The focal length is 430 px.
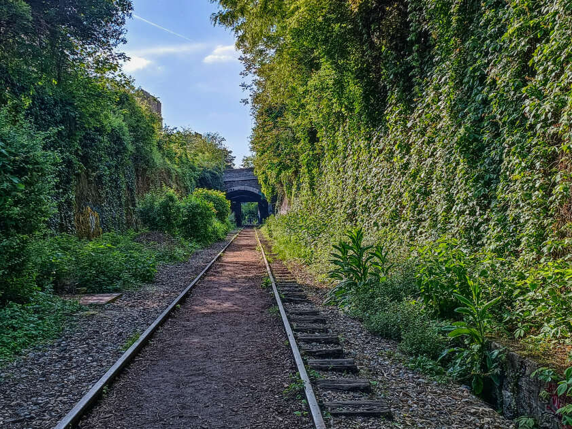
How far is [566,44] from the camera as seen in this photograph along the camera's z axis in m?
4.51

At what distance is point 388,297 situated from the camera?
22.2 ft

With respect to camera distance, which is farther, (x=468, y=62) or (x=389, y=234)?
(x=389, y=234)

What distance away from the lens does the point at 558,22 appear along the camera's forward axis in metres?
4.59

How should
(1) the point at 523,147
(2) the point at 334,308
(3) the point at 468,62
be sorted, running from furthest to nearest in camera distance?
(2) the point at 334,308 > (3) the point at 468,62 > (1) the point at 523,147

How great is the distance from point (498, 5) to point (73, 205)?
11.5 meters

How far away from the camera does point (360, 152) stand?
12.1 metres

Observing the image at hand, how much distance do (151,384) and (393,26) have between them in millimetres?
8526

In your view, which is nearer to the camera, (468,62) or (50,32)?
(468,62)

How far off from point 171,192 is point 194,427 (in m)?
18.8

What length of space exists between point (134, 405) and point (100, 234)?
11.7m

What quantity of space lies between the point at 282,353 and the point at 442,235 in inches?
130

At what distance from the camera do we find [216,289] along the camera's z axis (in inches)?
382

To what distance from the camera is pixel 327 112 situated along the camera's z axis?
14572 mm

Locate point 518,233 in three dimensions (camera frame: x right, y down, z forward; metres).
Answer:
(2.62, 0.21, 5.07)

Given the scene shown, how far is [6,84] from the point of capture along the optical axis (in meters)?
9.06

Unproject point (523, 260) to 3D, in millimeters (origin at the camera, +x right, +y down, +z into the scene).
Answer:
(2563, 498, 4852)

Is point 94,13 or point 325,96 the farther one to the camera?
point 325,96

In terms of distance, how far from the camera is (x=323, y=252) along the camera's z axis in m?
12.0

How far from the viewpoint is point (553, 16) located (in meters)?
4.71

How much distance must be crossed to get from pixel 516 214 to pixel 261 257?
485 inches

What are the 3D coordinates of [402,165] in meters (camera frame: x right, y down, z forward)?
(2.36, -0.99, 8.90)

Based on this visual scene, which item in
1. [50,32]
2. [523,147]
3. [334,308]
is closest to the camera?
[523,147]
